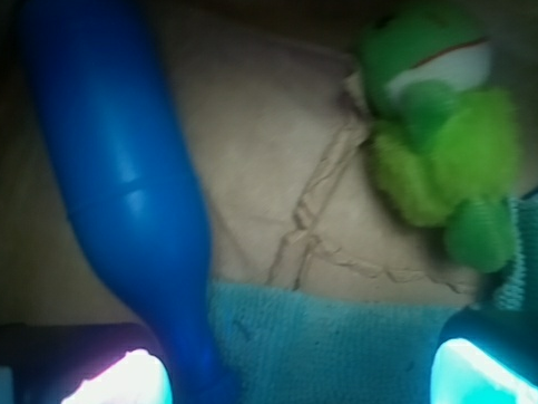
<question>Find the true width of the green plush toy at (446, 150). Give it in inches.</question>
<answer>About 1.5 in across.</answer>
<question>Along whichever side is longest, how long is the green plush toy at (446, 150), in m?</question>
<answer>Maybe 0.070 m.</answer>
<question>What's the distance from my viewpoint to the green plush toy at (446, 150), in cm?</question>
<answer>That's 9.1 cm.</answer>
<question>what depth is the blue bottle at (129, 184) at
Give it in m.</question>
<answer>Roughly 0.083 m from the viewpoint.</answer>
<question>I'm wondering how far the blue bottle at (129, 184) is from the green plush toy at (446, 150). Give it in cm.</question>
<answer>Roughly 7.7 cm.</answer>
